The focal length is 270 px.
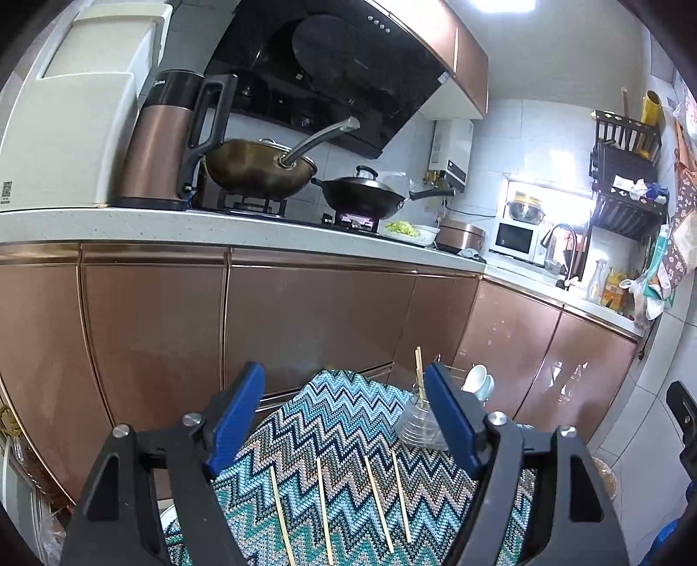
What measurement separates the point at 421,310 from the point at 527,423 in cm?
86.6

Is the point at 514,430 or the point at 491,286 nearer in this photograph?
the point at 514,430

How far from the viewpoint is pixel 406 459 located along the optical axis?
404mm

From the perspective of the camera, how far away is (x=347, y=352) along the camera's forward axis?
0.696 m

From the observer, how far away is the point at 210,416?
0.254 ft

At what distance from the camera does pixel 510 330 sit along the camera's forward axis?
1.081 meters

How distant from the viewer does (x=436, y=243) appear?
1.657m

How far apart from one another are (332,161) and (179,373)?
1.050 m

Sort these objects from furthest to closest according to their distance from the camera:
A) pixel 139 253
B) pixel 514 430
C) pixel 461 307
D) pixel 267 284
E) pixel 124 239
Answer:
pixel 461 307 > pixel 267 284 > pixel 139 253 > pixel 124 239 > pixel 514 430

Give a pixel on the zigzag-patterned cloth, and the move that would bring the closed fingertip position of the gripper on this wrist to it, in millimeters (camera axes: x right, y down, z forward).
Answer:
[331,418], offset (-26, 213, 355)

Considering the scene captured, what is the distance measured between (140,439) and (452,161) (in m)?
1.827

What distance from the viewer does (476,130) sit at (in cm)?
160.8

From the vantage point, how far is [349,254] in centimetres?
57.7

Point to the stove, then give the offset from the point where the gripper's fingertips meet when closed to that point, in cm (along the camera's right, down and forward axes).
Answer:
(253, 203), offset (-25.3, -28.3, 54.8)

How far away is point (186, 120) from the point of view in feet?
1.046

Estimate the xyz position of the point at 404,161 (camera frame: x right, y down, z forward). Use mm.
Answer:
(350, -772, 1405)

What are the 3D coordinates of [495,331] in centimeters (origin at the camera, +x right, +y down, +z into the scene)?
(72.6, 18.9, 114.1)

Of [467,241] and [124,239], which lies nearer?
[124,239]

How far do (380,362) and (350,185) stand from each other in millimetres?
585
